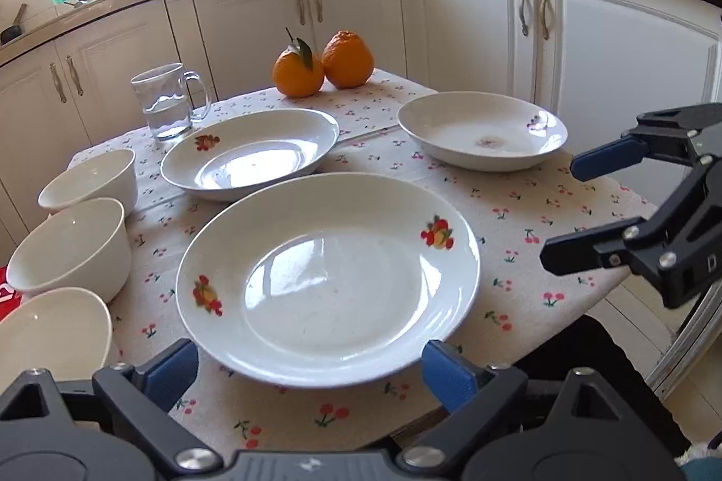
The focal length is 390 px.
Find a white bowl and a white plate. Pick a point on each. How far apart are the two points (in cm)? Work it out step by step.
White bowl: pixel (81, 247), depth ≈ 28.6 cm
White plate: pixel (319, 281), depth ≈ 24.5 cm
Difference in the image plane ≈ 19.9 cm
Depth difference = 28.6 - 24.5 = 4.1 cm
Total distance = sqrt(difference in the image plane^2 + depth difference^2) = sqrt(19.9^2 + 4.1^2) = 20.3 cm
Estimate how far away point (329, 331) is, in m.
0.21
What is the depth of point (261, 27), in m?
1.12
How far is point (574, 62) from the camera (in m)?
0.71
